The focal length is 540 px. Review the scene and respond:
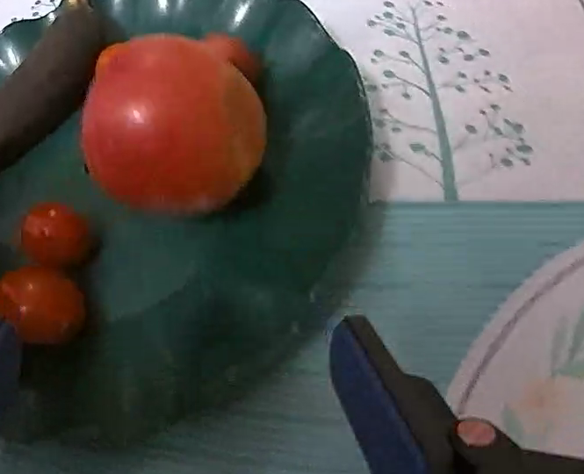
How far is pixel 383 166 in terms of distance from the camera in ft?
0.713

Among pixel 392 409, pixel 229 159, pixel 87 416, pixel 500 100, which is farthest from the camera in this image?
pixel 500 100

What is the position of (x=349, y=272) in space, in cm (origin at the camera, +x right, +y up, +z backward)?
(2.1, -1.3, -19.8)

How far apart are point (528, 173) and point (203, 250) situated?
136mm

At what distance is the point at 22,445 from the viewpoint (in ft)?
0.584

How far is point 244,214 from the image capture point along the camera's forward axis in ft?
0.684

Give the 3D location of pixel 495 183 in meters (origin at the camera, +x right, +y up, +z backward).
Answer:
(0.084, 0.020, -0.207)

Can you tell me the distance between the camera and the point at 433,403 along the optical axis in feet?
0.304

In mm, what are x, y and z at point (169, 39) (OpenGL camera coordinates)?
(-41, 69, -174)

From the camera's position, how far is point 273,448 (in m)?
0.172

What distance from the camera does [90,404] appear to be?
0.541 ft

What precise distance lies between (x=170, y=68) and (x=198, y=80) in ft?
0.033

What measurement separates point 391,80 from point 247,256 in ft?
0.358

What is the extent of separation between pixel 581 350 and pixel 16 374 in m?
0.179

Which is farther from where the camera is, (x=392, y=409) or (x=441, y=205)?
(x=441, y=205)

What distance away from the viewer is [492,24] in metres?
0.247

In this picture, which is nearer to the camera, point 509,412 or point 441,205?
point 509,412

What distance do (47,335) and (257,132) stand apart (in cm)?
10.6

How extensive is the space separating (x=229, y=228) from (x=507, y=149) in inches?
4.75

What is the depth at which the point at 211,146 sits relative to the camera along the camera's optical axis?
17.3 centimetres

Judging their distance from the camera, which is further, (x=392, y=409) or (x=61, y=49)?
(x=61, y=49)

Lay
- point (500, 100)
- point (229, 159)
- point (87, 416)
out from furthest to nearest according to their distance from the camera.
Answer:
point (500, 100) > point (229, 159) > point (87, 416)

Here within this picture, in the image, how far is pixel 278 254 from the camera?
0.187 meters
